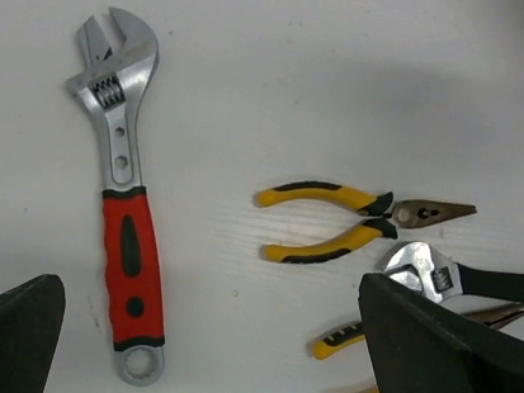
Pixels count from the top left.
Would shifting the gripper to the right, as the camera sees it, shrink its sideways misalignment with the black-handled wrench at column 505, row 287?
Yes.
If the pliers at column 406, row 214 is towed to the right on screen, is it being pulled toward the red-handled wrench at column 131, row 261?
No.
If the arm picks up the pliers at column 406, row 214 and sets it down on the red-handled wrench at column 131, row 261, is its sideways motion in the image rightward?
No.
To come at the black-handled wrench at column 505, row 287 from its side facing the gripper, should you approach it from its right or left, in the camera's view?
Left.
